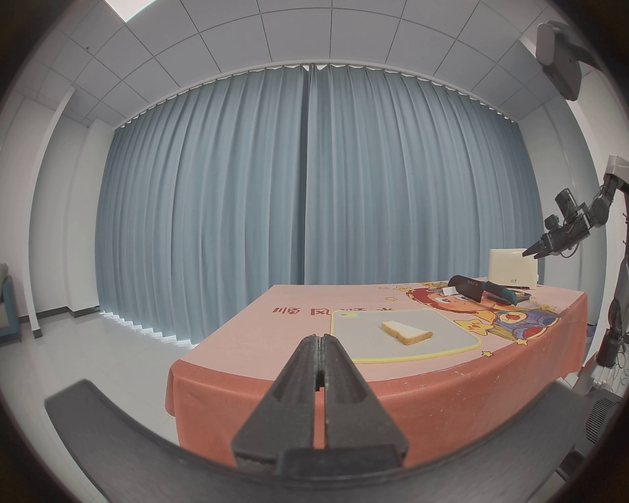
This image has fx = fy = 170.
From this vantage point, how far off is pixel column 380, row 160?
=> 122.0 cm
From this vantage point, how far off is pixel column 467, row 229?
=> 120.7 cm
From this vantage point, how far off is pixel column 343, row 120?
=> 123.4 cm
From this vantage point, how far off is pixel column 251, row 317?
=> 36.7 cm
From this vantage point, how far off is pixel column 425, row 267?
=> 122.7 cm
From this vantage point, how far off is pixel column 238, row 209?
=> 125.1 cm
